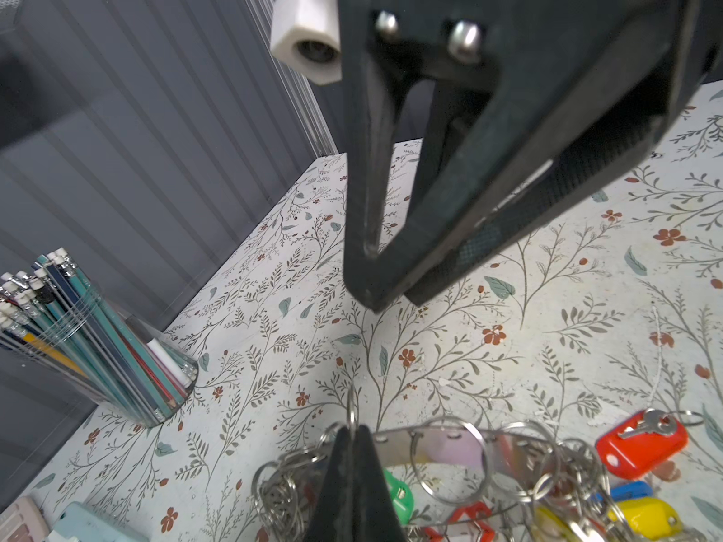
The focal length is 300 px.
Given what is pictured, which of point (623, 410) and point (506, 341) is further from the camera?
point (506, 341)

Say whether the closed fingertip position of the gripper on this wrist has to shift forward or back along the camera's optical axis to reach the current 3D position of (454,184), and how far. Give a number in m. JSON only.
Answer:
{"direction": "back", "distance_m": 0.029}

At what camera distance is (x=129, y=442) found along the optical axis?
1.087ft

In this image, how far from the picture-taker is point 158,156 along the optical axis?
0.469 meters

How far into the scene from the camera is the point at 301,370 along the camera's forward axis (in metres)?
0.311

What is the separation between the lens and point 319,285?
0.393 metres

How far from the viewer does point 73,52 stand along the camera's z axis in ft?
1.249

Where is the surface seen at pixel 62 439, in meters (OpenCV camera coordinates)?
(-0.401, 0.212, 0.394)

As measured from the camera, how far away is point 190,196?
0.514 meters

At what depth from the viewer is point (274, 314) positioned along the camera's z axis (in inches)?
15.26

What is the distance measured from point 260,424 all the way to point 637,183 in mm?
430

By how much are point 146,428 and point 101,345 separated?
4.48 inches

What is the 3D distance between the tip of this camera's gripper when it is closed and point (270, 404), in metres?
0.232

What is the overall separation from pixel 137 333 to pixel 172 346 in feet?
0.150

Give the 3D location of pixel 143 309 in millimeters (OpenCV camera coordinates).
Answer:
(-344, 57, 469)

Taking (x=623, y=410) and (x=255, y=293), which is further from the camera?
(x=255, y=293)

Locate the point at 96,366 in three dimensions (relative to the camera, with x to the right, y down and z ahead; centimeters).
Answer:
(-25.2, 8.6, 28.1)

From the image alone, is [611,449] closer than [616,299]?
Yes

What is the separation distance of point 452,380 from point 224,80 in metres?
0.600

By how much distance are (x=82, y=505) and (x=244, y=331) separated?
202 mm

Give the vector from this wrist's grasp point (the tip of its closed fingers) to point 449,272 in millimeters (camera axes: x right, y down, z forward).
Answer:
(34, -50, 12)

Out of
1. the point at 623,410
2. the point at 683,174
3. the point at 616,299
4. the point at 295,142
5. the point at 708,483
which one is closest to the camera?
the point at 708,483

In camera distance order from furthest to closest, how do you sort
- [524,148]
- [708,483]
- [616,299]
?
[616,299] > [708,483] > [524,148]

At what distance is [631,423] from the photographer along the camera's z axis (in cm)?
18.9

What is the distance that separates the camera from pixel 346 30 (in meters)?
0.077

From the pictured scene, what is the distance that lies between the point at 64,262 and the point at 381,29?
333 millimetres

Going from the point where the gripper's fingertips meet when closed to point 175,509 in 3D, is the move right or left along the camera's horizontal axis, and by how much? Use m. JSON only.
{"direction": "left", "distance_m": 0.159}
